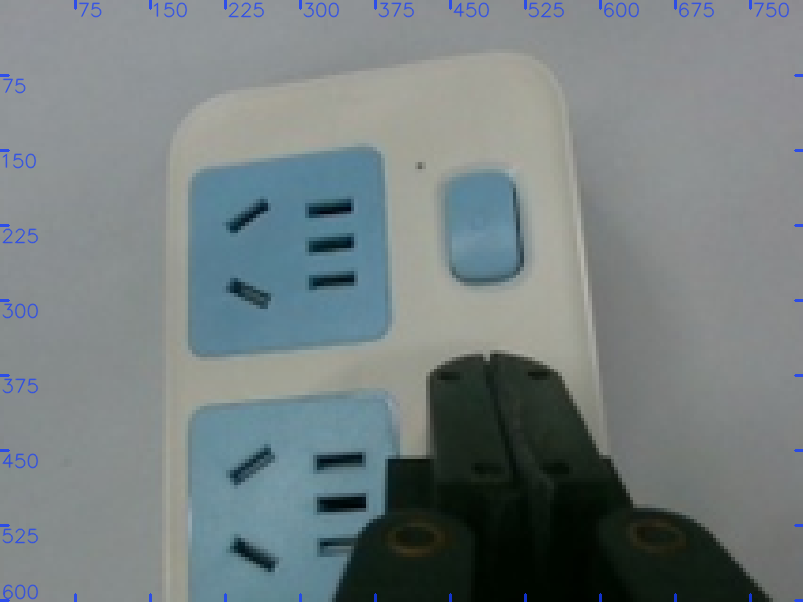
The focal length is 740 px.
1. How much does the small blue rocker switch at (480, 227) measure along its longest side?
0.018 m.
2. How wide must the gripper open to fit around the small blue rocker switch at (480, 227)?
0.011 m.
